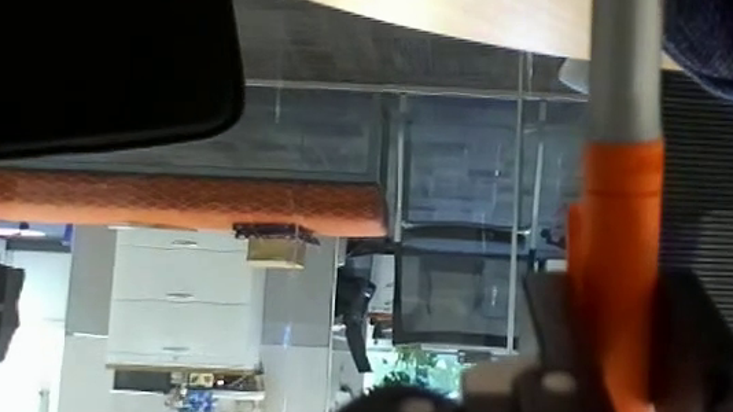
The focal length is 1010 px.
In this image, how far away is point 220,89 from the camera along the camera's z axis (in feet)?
2.163

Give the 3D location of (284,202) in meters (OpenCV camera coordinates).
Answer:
(-0.339, -0.014, 4.273)

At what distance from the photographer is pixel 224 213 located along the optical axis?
168.90 inches

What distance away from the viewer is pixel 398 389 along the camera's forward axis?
0.401 ft

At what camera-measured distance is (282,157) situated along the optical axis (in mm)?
4367

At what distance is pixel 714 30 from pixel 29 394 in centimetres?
541.6

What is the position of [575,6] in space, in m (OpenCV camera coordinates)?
(0.111, -0.106, 0.530)

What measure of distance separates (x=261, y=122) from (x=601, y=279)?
4.234m

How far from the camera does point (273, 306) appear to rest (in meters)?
5.260

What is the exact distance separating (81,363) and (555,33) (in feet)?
17.028

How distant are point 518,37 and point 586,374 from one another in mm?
479

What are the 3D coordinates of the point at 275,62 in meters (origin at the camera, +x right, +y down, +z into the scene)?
(-0.327, -0.522, 3.701)

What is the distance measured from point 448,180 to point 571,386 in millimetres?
4267

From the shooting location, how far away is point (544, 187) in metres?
4.345

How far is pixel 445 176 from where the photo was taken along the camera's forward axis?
437.4 centimetres

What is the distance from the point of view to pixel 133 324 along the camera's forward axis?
5328mm

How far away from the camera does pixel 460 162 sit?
435.3cm

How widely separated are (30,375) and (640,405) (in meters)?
5.588
